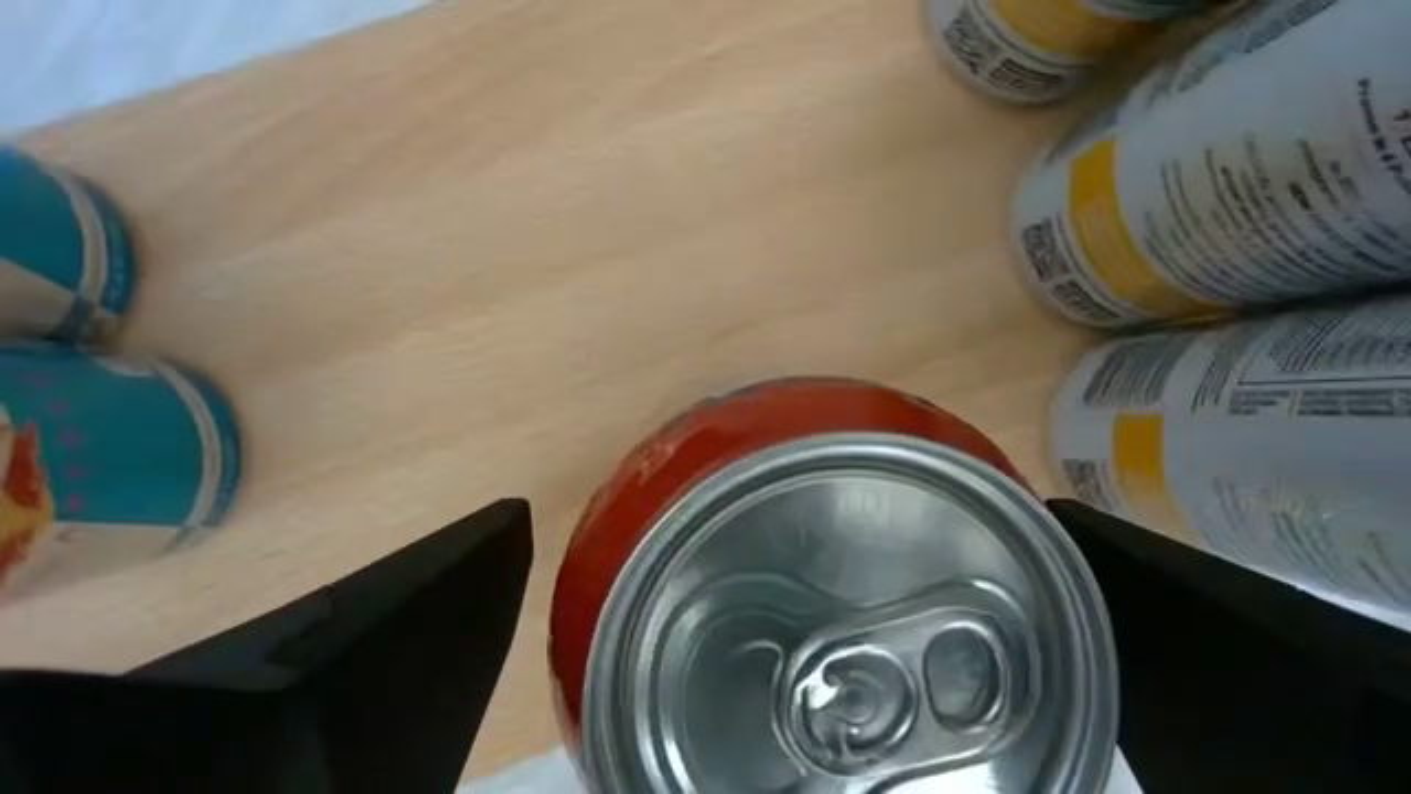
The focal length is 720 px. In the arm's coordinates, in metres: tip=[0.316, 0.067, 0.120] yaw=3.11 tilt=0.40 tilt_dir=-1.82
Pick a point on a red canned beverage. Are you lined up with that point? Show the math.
Red canned beverage: pixel (816, 596)
Going straight down, the gripper lands at: (777, 528)
Offset right in the picture ≈ -0.003 m
Offset up in the picture ≈ -0.002 m
Picture right, in the arm's axes = (cos(yaw), sin(yaw)) = (cos(3.11), sin(3.11)) = (-1.000, 0.032)
Picture up, in the arm's axes = (-sin(yaw), cos(yaw)) = (-0.032, -1.000)
Move = offset right * picture right + offset up * picture up = -0.003 * (-1.000, 0.032) + (-0.002) * (-0.032, -1.000) = (0.003, 0.002) m
Target = tip + move = (0.316, 0.067) + (0.003, 0.002) = (0.319, 0.069) m
Length of the move = sqrt(0.003^2 + 0.002^2) = 0.004 m
Lined up (within 0.02 m)? 0.004 < 0.02, so yes
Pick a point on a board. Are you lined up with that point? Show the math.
Board: pixel (554, 245)
Going straight down, the gripper lands at: (777, 528)
Offset right in the picture ≈ -0.045 m
Offset up in the picture ≈ 0.064 m
Picture right, in the arm's axes = (cos(yaw), sin(yaw)) = (cos(3.11), sin(3.11)) = (-1.000, 0.032)
Picture up, in the arm's axes = (-sin(yaw), cos(yaw)) = (-0.032, -1.000)
Move = offset right * picture right + offset up * picture up = -0.045 * (-1.000, 0.032) + 0.064 * (-0.032, -1.000) = (0.043, -0.065) m
Target = tip + move = (0.316, 0.067) + (0.043, -0.065) = (0.359, 0.002) m
Length of the move = sqrt(0.043^2 + (-0.065)^2) = 0.078 m
Lined up (within 0.02 m)? 0.078 >= 0.02, so no
